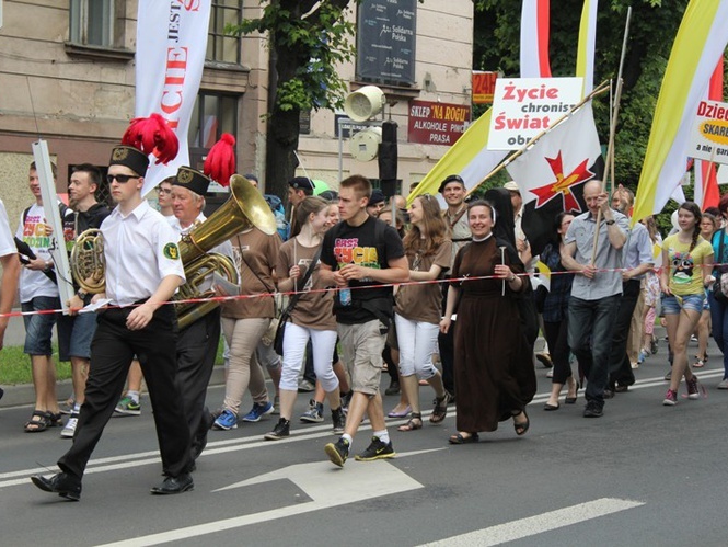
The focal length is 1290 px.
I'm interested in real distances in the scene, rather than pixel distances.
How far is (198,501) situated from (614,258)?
5.08m

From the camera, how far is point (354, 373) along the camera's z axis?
8.45 metres

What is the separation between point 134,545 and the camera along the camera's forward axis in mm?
6252

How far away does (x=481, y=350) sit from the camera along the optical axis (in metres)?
9.58

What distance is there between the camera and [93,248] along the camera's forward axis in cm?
740

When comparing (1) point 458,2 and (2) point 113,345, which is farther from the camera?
(1) point 458,2

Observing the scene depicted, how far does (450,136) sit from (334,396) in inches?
521

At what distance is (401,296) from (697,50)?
373 centimetres

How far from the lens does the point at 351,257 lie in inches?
338

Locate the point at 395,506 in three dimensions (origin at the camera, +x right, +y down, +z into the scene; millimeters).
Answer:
(177, 1298, 7152)

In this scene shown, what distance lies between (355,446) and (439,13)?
2097cm

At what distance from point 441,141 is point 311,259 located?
12.3 metres

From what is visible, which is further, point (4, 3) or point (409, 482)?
point (4, 3)

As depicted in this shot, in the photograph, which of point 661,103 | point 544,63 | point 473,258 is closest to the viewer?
point 473,258

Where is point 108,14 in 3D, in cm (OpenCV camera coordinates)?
(-444, -449, 2237)

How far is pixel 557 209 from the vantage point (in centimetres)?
1251

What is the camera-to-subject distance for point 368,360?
27.7 ft

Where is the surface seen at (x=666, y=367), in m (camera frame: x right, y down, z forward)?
(3.54, 1.10, 15.05)

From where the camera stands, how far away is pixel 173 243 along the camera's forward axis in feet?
23.7

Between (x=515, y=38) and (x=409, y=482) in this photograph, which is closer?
(x=409, y=482)

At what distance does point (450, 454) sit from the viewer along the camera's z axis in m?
8.92

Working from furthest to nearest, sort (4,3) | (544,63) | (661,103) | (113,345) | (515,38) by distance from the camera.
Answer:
(515,38) > (4,3) > (544,63) > (661,103) > (113,345)

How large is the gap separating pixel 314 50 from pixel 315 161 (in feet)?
25.1
